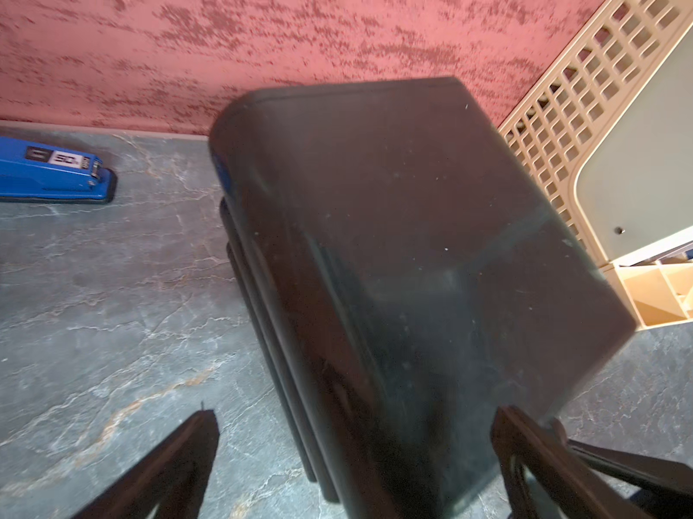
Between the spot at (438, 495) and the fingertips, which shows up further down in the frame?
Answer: the spot at (438, 495)
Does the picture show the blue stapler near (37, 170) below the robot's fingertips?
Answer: no
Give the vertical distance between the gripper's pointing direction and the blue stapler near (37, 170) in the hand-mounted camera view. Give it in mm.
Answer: up by 39 mm
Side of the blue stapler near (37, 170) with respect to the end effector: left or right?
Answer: left
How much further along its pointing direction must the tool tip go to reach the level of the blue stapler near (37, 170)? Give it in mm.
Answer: 187 mm
